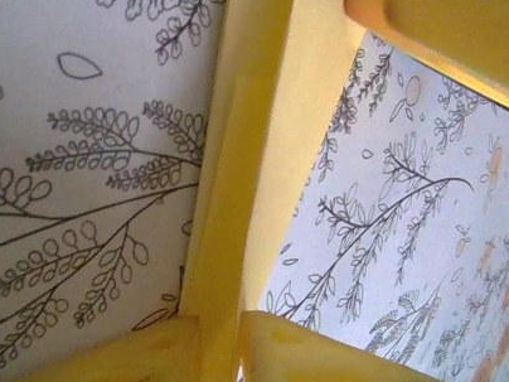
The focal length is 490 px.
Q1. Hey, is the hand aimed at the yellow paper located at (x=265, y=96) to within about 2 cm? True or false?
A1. false

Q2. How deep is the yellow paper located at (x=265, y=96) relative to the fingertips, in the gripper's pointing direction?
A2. About 1.7 cm, forward only.

